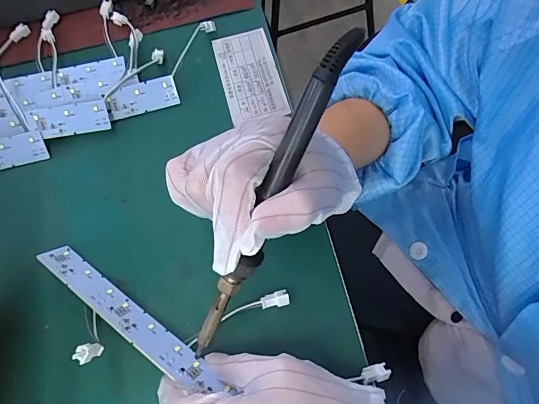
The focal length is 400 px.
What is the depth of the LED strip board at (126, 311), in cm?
26.9
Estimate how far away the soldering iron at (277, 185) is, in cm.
22.1
